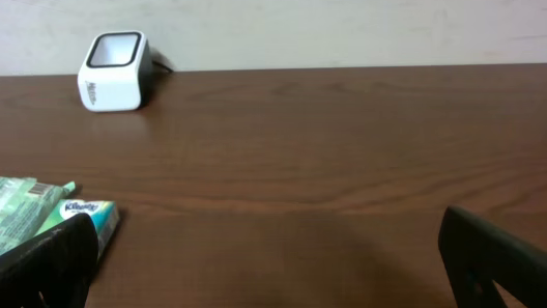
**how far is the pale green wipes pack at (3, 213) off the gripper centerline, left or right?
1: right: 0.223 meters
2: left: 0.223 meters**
2

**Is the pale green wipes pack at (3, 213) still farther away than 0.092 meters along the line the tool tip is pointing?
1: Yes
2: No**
1

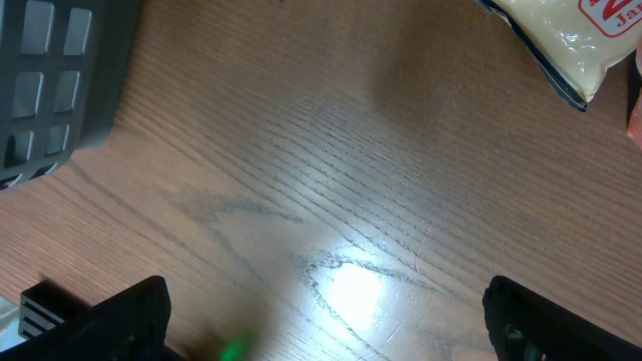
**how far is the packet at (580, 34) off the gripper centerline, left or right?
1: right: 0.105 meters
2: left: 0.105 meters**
1

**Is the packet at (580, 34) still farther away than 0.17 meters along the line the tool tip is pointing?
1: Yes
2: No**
2

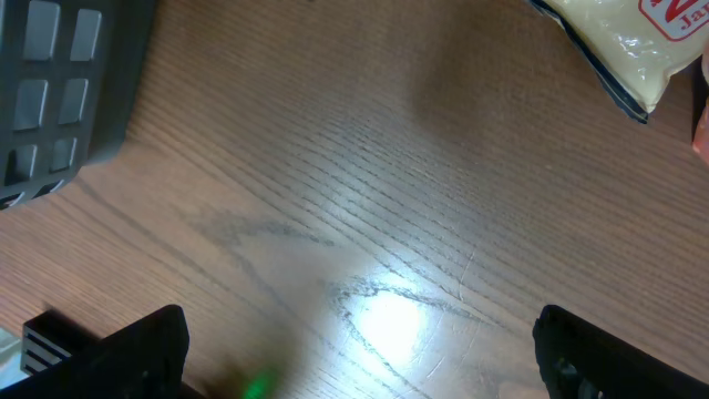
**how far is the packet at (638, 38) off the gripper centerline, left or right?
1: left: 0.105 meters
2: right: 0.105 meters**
2

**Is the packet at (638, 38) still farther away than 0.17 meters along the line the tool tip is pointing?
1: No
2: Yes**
1

